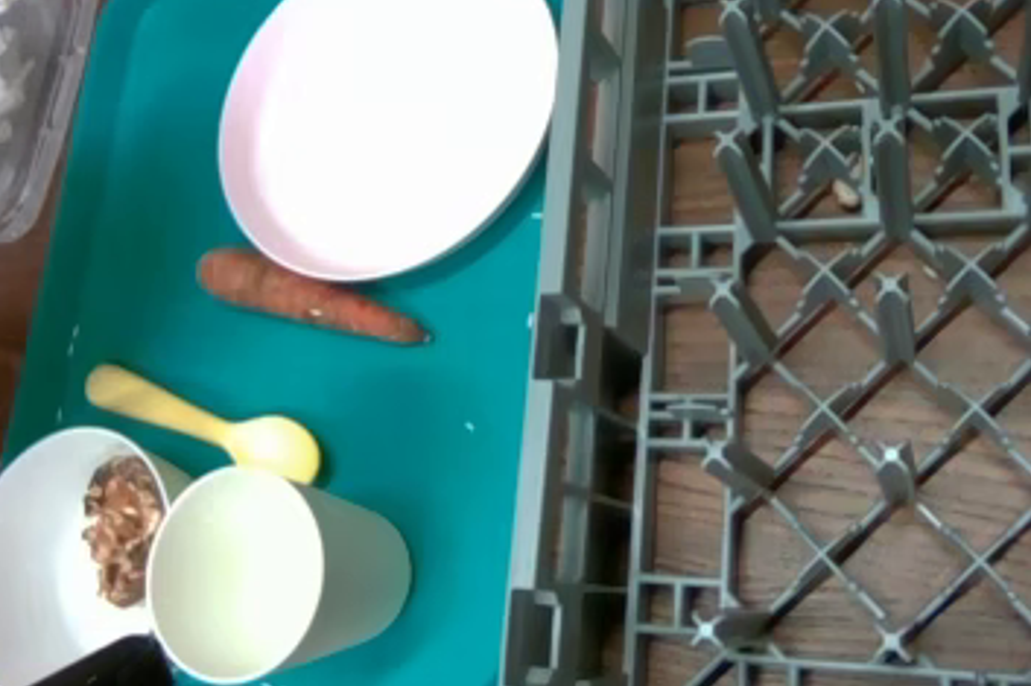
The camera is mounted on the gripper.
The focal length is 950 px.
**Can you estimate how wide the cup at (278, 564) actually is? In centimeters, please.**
My estimate is 9.2 centimeters.

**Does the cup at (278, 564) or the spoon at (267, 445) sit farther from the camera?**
The spoon is deeper.

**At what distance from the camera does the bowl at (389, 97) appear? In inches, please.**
Maybe 18.9 inches.

